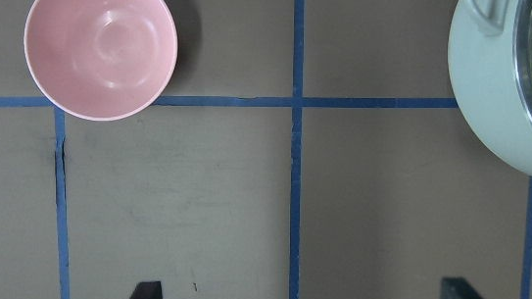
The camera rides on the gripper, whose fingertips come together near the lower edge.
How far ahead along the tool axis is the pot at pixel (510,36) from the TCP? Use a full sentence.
Only counting the approach direction, the pot is forward of the fingertip plane by 16.4cm.

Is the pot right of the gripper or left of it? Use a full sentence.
In the photo, the pot is found to the right of the gripper.

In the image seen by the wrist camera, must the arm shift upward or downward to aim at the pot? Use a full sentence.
In the camera picture, the jaws need to travel toward the pot by going up.

